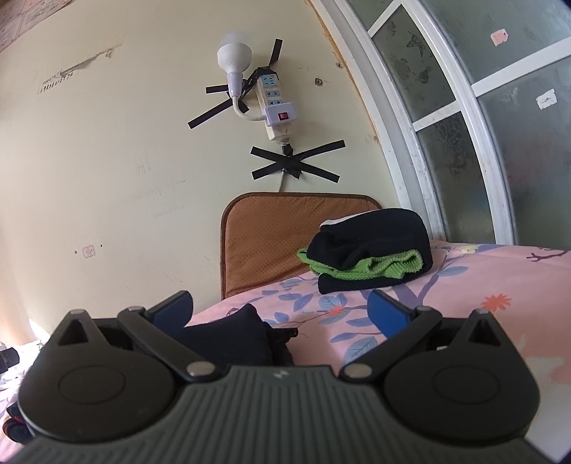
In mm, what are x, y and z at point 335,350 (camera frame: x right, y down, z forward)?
(54, 117, 234)

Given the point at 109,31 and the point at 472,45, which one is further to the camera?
the point at 109,31

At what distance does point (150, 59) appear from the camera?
1.684ft

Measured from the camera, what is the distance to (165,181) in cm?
52.8

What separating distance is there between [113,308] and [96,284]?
69mm

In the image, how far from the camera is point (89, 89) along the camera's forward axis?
47.9 centimetres

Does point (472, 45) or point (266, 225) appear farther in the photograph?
point (266, 225)

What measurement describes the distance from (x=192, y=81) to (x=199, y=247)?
390 millimetres

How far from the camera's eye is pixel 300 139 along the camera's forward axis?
585 millimetres

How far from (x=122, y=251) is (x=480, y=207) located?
30.13 inches

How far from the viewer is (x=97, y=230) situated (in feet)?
1.630

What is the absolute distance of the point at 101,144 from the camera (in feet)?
1.624

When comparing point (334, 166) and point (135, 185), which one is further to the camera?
point (334, 166)

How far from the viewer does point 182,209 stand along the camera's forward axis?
21.12 inches

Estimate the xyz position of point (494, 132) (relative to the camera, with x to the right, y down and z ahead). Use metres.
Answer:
(0.364, -0.163, 0.316)

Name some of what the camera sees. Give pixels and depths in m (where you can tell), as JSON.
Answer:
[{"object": "brown cushion", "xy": [271, 236], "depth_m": 0.553}, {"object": "frosted window", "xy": [485, 105]}, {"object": "power strip", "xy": [274, 100], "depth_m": 0.534}]

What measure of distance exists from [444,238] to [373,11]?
60.2cm

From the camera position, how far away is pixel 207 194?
21.52 inches
